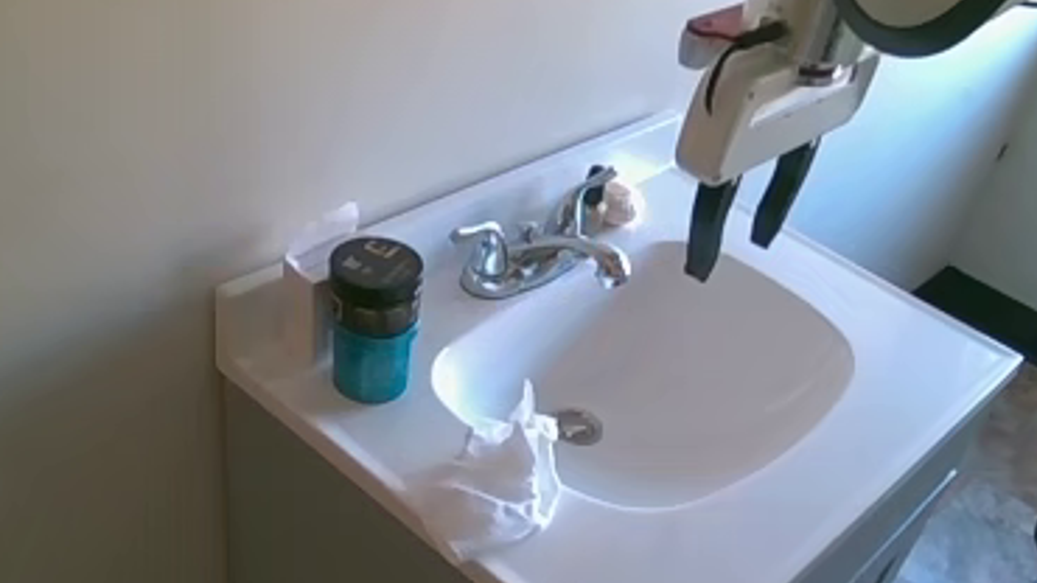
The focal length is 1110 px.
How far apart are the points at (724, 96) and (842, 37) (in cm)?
8.6
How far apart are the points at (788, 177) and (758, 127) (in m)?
0.121
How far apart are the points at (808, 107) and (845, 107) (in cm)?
6.0
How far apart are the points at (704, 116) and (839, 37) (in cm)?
9.7
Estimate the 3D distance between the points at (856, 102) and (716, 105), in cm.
17.9
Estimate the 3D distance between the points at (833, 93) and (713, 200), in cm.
11.8
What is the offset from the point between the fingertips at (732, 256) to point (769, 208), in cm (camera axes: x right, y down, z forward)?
3.0, -3.8, 0.7
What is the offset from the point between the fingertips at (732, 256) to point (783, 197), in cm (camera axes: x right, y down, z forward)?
3.8, -4.4, -0.6
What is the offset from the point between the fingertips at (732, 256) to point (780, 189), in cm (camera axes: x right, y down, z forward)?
3.5, -5.1, -0.8
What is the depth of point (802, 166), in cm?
84.2
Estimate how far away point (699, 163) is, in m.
0.731
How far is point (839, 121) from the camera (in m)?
0.827
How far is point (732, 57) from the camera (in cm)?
69.6
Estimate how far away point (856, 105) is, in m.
0.832
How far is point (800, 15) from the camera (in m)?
0.703
